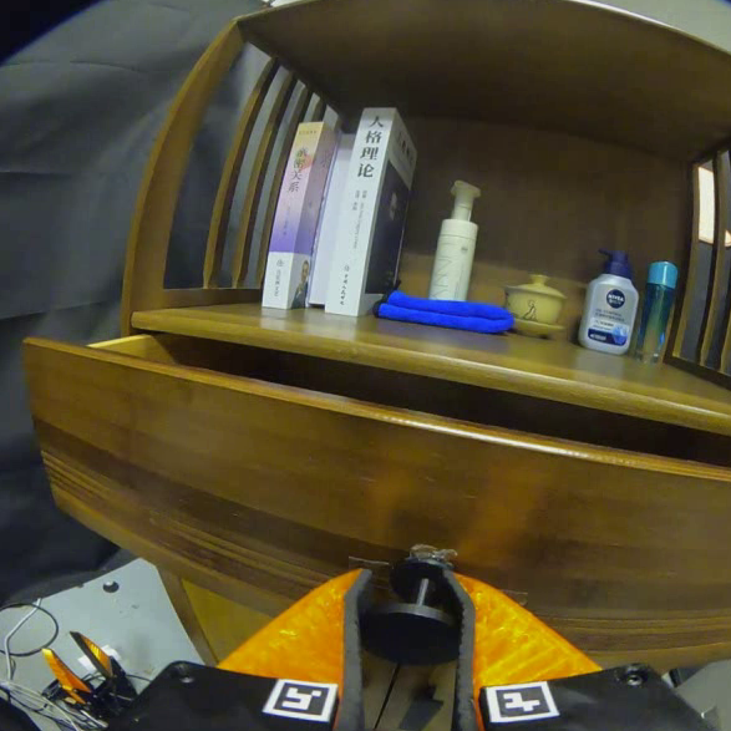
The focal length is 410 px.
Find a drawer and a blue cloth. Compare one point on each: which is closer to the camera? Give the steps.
Drawer: pixel (255, 478), depth ≈ 15.6 cm
Blue cloth: pixel (450, 314), depth ≈ 38.6 cm
Depths: 15.6 < 38.6
Answer: drawer
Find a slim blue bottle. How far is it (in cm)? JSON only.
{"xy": [665, 273], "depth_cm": 38.1}
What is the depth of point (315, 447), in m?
0.146
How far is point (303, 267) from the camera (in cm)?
36.8
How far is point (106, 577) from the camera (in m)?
0.622
